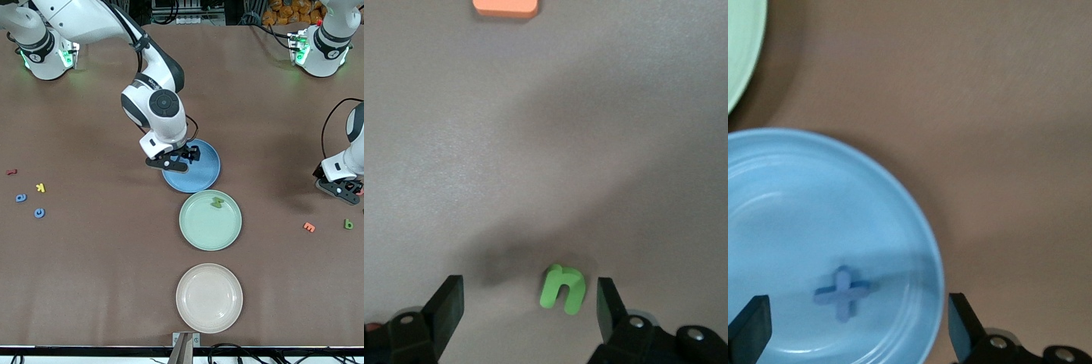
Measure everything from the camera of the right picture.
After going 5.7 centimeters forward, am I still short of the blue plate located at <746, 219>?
nope
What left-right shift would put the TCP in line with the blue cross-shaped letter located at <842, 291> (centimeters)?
1.3 centimeters to the left
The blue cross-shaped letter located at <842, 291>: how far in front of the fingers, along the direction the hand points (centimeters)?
2.9 centimeters
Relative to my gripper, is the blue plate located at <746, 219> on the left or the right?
left
